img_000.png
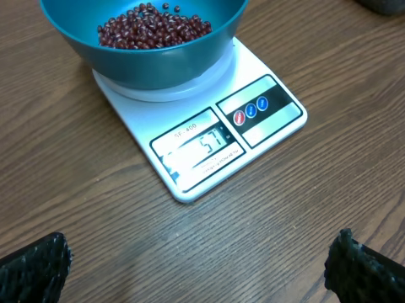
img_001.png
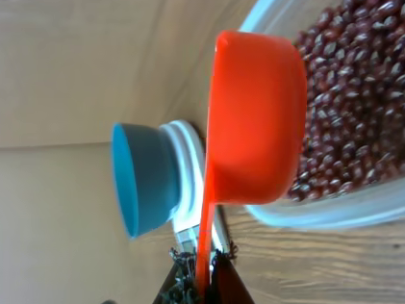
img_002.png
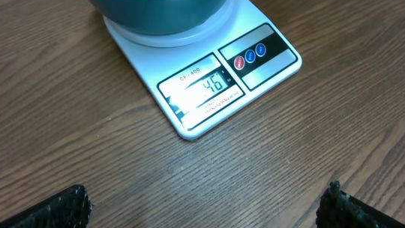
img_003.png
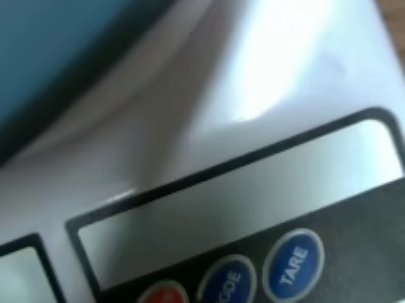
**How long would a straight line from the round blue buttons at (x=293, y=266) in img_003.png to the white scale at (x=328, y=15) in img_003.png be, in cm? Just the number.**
5.1

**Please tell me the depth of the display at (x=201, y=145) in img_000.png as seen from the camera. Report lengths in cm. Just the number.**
24.2

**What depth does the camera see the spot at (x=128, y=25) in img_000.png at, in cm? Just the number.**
27.2

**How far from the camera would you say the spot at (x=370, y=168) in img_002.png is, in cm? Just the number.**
22.3

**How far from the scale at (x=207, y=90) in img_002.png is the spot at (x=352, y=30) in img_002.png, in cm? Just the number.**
20.2

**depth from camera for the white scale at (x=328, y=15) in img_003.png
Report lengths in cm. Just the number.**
12.0

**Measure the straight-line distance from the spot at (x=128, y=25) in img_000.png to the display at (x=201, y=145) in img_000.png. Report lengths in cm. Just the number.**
14.3

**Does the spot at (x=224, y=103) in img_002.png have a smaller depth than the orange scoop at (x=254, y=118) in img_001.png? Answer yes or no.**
No

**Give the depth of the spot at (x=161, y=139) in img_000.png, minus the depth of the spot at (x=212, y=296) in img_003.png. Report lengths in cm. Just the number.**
11.9

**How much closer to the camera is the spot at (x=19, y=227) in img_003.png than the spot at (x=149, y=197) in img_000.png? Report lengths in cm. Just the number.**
11.9

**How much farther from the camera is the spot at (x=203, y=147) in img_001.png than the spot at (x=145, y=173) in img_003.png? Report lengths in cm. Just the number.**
30.3

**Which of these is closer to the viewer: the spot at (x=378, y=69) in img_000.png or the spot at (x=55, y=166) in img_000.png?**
spot at (x=55, y=166) in img_000.png

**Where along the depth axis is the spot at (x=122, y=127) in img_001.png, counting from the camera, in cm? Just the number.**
40.5

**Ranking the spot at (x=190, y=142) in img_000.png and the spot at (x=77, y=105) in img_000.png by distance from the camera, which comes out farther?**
spot at (x=77, y=105) in img_000.png

